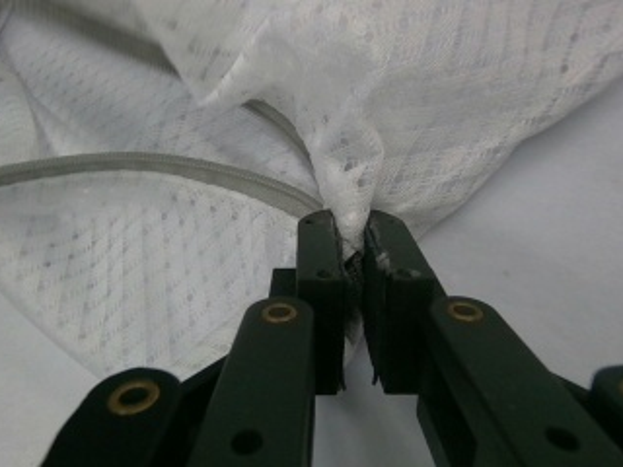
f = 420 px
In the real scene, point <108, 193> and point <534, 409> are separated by 0.150m, point to point.
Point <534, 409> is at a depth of 0.049m.
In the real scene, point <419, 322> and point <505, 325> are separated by 0.014m, point to point.
